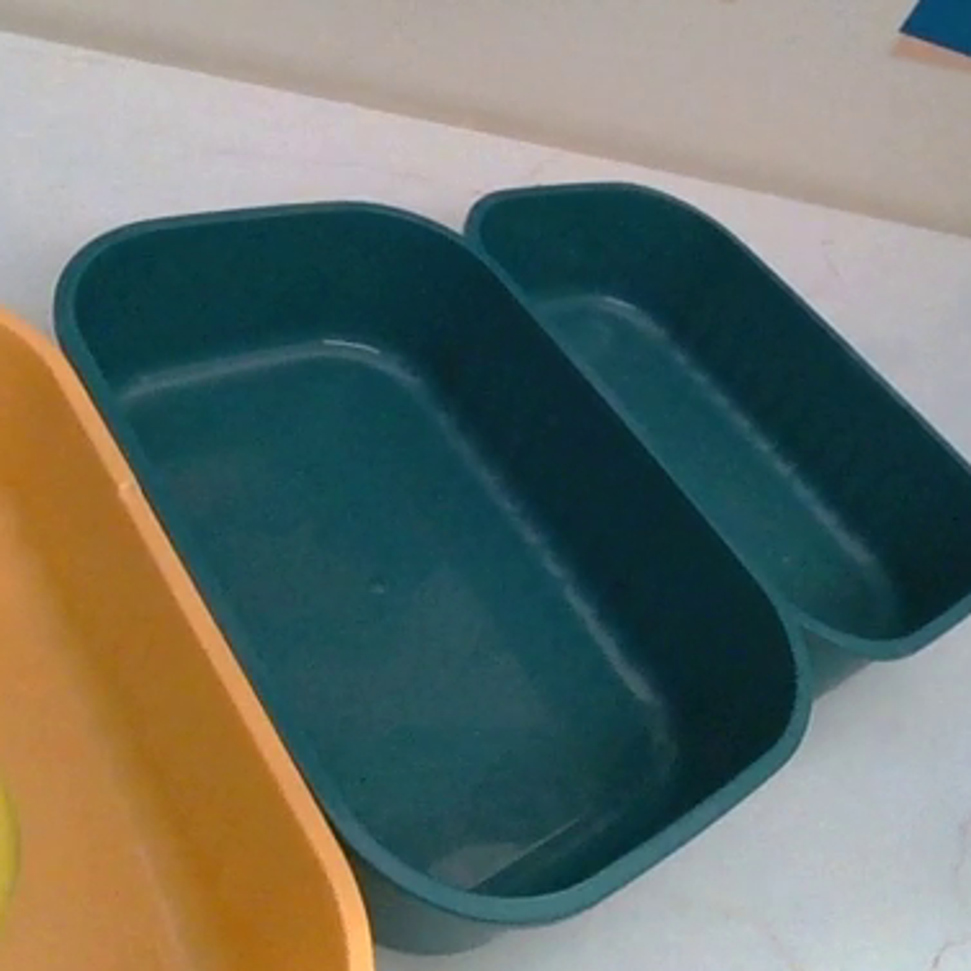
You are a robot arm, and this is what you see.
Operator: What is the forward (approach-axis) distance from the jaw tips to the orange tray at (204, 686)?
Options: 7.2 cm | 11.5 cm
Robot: 11.5 cm
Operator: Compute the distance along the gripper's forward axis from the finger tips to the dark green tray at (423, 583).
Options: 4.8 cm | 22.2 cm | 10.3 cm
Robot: 22.2 cm
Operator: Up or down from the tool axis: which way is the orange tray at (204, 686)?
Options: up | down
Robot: down
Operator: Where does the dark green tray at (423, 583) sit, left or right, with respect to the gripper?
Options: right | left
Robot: left
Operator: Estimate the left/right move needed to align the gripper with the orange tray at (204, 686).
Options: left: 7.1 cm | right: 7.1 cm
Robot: left: 7.1 cm
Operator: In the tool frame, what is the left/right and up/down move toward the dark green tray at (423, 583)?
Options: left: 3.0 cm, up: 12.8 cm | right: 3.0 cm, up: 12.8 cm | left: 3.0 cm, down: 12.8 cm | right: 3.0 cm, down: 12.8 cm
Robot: left: 3.0 cm, down: 12.8 cm
